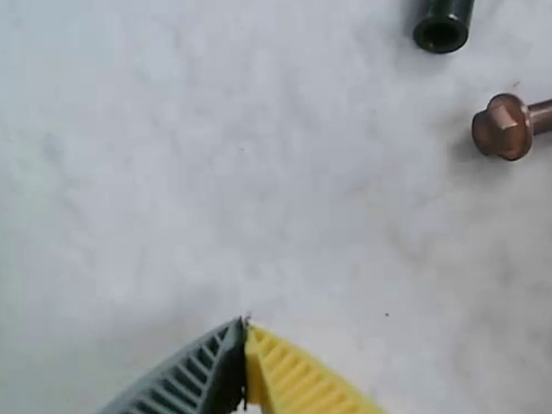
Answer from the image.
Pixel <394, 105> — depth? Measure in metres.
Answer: 0.172 m
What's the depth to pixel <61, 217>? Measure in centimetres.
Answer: 16.4 cm
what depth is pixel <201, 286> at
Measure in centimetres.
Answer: 15.4 cm
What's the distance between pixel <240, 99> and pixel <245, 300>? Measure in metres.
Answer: 0.070 m
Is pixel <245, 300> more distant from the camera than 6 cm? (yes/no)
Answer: yes
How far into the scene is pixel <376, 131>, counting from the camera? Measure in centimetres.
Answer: 16.9 cm
